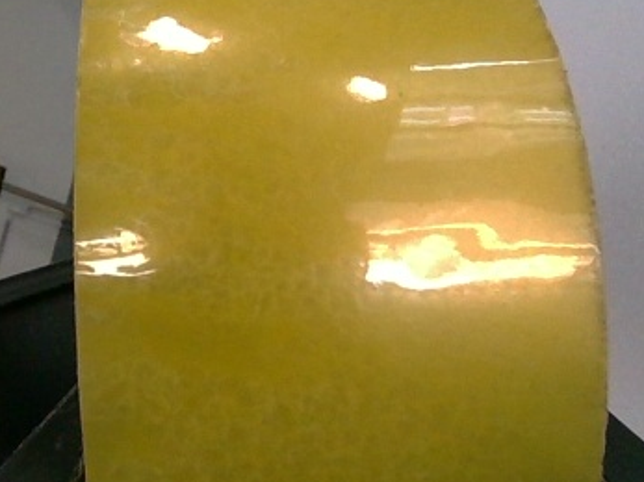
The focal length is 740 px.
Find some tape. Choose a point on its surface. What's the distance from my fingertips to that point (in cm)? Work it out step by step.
Where the fingertips would meet: pixel (319, 357), depth ≈ 10.0 cm
Tape: pixel (342, 314), depth ≈ 6.2 cm
Ahead = object depth - fingertip depth = 6.2 - 10.0 = -3.8 cm
Right of the fingertips ≈ -0.1 cm
Down from the fingertips ≈ -1.2 cm
Straight-line distance = √(ahead² + right² + down²) = √((-3.8)² + (-0.1)² + (-1.2)²) = 4.0 cm
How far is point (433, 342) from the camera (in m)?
0.063
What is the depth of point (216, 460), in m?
0.062
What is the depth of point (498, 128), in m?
0.066
